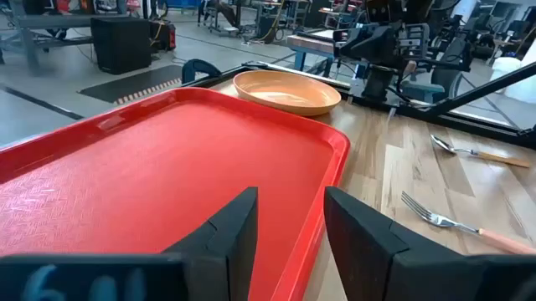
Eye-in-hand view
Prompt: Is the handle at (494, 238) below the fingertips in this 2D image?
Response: yes

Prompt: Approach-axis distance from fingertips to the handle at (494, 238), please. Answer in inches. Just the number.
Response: 6

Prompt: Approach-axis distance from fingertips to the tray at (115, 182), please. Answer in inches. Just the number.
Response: 7

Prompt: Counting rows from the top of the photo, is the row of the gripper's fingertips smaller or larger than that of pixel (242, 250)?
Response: smaller

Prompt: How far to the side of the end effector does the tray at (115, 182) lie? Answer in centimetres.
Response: 19 left

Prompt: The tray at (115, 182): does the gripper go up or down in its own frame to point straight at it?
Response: down

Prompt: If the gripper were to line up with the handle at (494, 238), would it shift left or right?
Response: right

